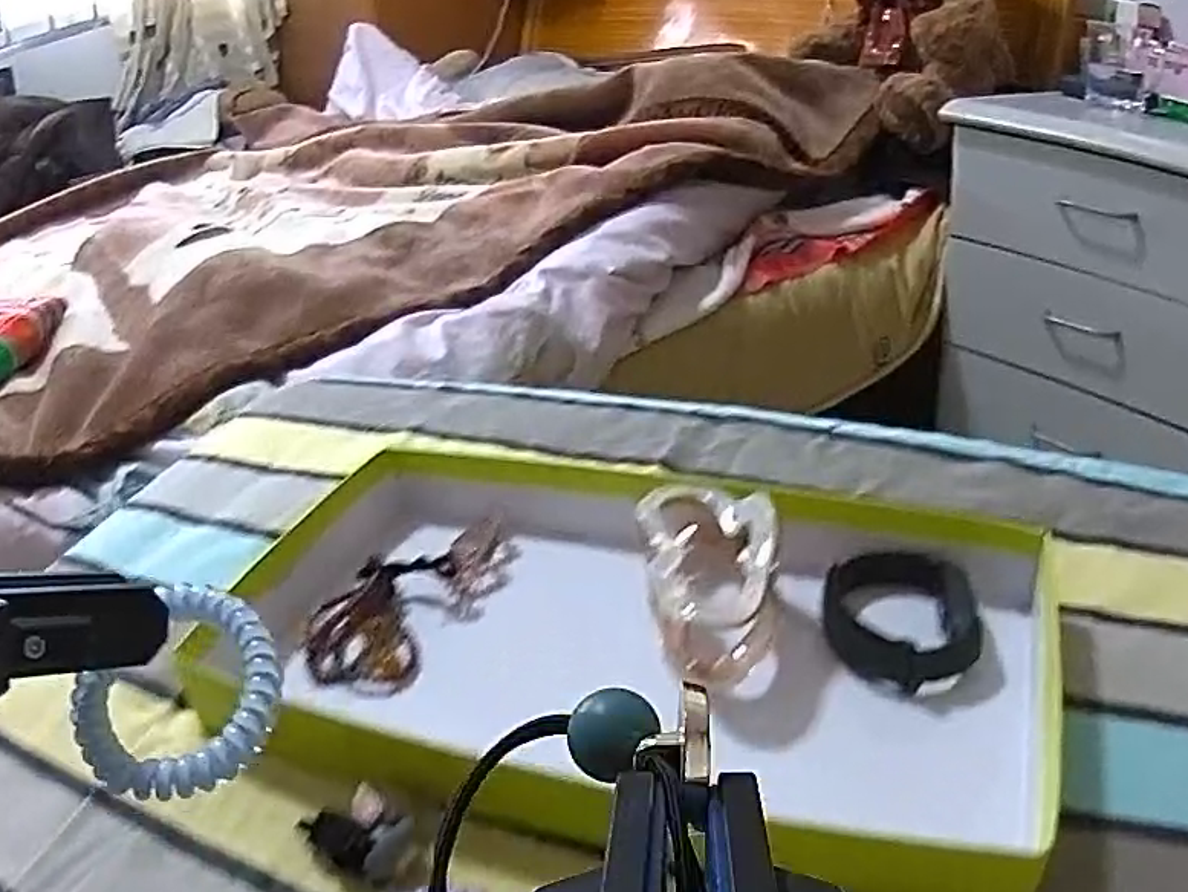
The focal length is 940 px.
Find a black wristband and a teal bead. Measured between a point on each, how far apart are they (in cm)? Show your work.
Black wristband: at (873, 654), depth ≈ 30.4 cm
Teal bead: at (609, 724), depth ≈ 13.1 cm
Gap in the image plane ≈ 7.5 cm
Depth gap = 30.4 - 13.1 = 17.3 cm
Total distance = sqrt(gap in the image plane^2 + depth gap^2) = sqrt(7.5^2 + 17.3^2) = 18.9 cm
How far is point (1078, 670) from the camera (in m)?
0.312
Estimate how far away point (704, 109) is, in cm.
113.3
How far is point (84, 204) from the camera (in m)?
1.548
